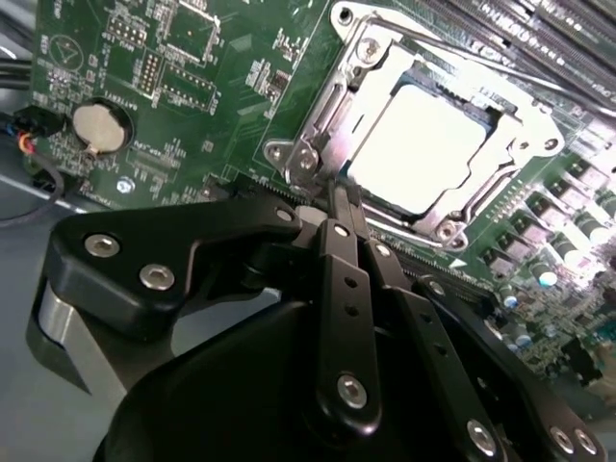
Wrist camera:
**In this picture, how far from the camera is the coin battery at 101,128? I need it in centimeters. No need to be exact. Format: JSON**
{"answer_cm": 15}

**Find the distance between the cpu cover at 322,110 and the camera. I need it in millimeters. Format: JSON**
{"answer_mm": 141}

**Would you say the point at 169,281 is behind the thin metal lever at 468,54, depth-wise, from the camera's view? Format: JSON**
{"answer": false}

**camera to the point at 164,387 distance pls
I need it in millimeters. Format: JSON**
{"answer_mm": 60}

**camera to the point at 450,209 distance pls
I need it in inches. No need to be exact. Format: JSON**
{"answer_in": 6}

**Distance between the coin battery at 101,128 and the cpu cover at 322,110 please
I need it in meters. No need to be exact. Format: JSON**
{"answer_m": 0.09}

